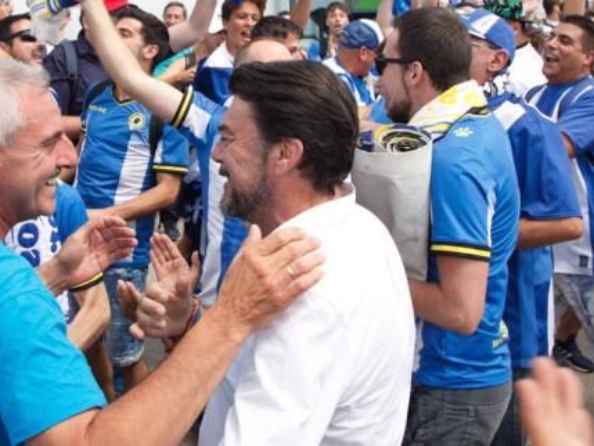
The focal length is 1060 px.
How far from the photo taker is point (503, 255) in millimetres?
3248

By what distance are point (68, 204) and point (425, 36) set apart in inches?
51.4

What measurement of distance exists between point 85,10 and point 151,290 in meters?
1.65

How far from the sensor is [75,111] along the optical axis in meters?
6.48

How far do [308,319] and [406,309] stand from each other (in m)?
0.33

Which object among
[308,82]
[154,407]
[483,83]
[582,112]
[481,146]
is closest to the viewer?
[154,407]

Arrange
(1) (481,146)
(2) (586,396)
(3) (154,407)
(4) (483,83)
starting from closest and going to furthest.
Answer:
(3) (154,407) < (1) (481,146) < (4) (483,83) < (2) (586,396)

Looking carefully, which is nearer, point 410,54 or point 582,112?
point 410,54

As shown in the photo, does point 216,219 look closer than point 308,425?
No

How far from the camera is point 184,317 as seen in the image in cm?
239

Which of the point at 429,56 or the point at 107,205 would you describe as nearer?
the point at 429,56

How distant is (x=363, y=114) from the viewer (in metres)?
4.85

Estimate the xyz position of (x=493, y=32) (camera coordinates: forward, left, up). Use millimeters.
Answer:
(3999, -729, 710)

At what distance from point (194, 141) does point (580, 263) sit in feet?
5.97

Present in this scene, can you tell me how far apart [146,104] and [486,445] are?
6.08ft

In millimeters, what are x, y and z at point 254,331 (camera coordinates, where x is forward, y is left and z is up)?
(1933, 79, -196)

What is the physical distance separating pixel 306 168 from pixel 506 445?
1.71 meters

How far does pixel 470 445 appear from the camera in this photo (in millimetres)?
3086

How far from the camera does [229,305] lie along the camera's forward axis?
190cm

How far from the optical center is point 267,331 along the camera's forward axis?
1982 millimetres

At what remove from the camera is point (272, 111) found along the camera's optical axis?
232cm

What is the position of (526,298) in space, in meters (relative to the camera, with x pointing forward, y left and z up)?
(3.77, -0.79, -0.26)

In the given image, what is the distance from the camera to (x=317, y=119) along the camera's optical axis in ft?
7.59
